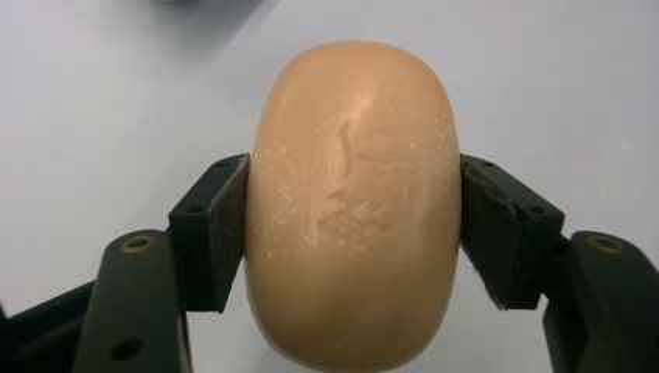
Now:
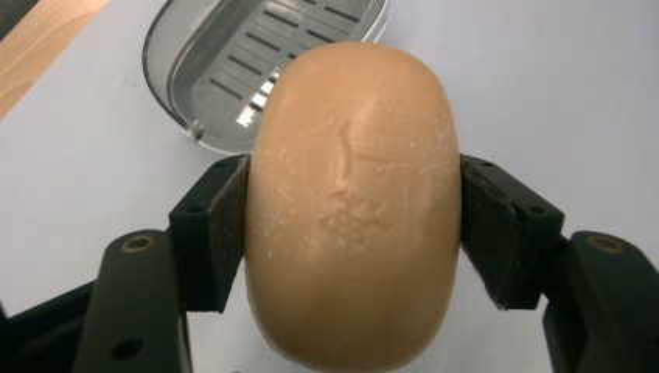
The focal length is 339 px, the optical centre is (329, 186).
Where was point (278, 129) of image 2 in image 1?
moved
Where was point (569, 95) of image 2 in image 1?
out of view
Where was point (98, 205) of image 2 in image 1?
[18, 57]
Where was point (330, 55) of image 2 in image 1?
moved
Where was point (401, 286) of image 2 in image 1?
moved
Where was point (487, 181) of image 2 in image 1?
on the gripper
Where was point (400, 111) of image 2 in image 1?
moved
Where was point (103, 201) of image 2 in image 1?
[23, 53]
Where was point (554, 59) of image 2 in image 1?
out of view
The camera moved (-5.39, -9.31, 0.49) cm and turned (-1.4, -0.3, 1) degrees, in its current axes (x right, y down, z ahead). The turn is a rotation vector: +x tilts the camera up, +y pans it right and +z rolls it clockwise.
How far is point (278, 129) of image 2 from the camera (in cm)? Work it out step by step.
Match in image 1: it moved, so can't triangulate
Depth ≈ 8.9 cm
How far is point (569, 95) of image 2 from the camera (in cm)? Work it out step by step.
Match in image 1: out of view, so can't triangulate
Depth ≈ 20.3 cm
